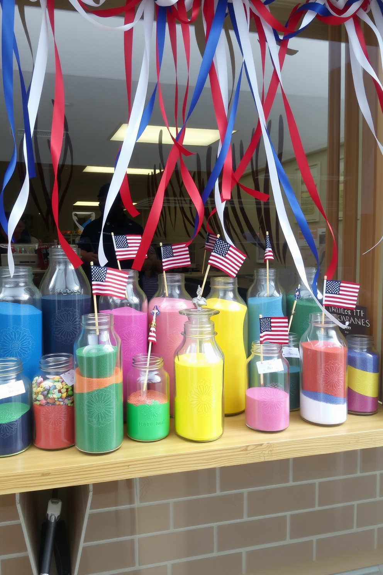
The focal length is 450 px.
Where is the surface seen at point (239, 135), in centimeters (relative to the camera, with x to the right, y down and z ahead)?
(14, -44, 130)

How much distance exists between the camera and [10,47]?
845 mm

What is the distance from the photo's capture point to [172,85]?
4.04 ft

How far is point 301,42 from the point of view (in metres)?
1.26

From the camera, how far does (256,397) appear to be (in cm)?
90

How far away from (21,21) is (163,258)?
669 mm

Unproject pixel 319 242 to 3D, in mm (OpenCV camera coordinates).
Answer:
(381, -134, 1326)

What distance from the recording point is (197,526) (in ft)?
4.25

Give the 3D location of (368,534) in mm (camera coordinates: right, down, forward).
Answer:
(574, 798, 1441)

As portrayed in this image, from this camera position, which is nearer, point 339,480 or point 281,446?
point 281,446

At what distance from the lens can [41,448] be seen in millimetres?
829

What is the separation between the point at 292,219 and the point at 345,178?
22 cm

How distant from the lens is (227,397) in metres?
0.99

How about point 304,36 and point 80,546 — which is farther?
point 304,36

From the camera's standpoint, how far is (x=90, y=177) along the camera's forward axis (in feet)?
3.81

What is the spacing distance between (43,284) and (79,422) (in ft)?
1.01

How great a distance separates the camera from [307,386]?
37.7 inches

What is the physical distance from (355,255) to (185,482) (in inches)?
31.3

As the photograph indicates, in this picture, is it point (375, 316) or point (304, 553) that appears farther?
point (304, 553)

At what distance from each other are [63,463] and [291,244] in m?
0.61

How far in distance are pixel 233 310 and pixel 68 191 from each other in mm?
537

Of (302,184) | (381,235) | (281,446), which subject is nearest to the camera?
(281,446)

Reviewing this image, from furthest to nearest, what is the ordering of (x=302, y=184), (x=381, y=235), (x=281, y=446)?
1. (x=302, y=184)
2. (x=381, y=235)
3. (x=281, y=446)
